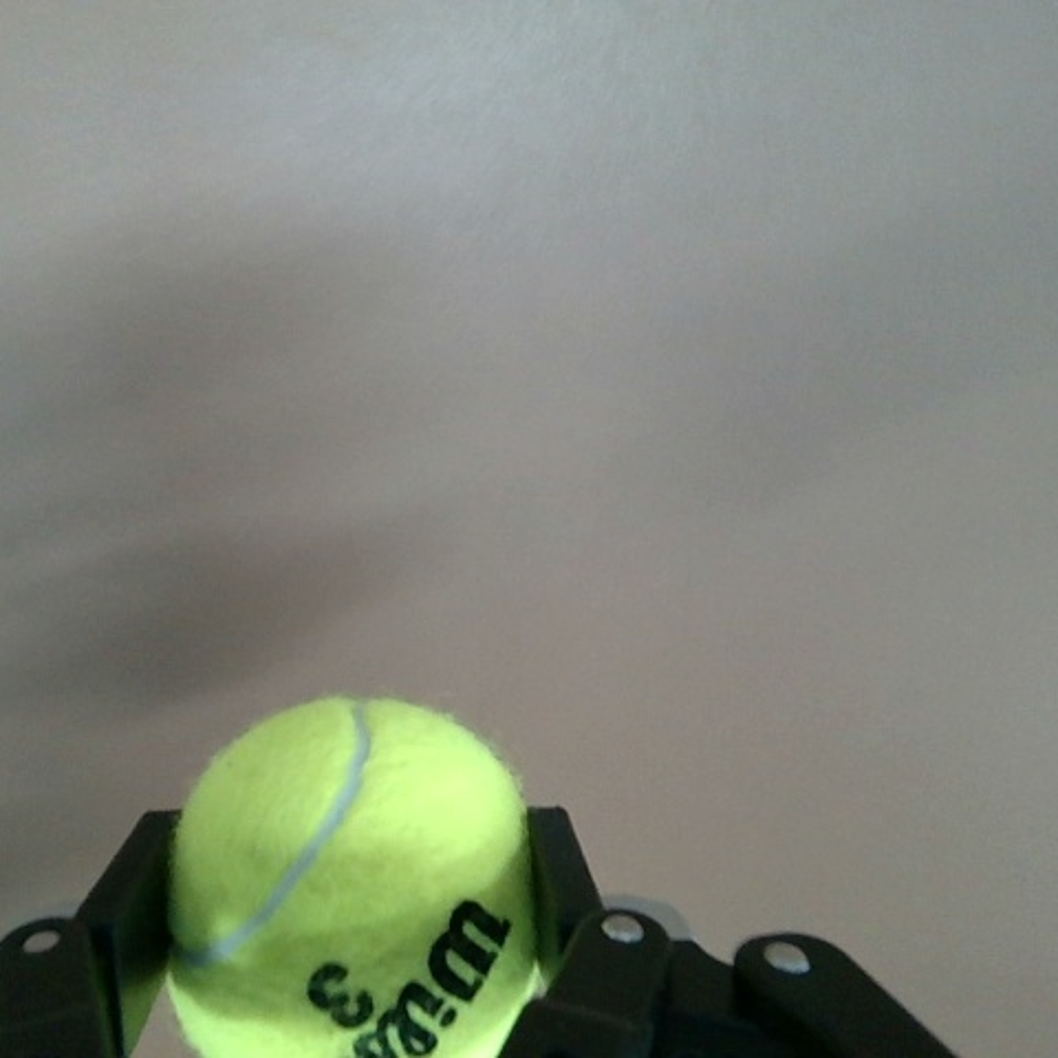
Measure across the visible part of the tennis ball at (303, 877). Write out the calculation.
Real size ≈ 5.6 cm
Opposite edges: (170, 877), (530, 877)
Size in pixels = 530 - 170 = 360 px
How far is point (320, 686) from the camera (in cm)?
36.7
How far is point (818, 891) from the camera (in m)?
0.44
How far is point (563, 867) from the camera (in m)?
0.13
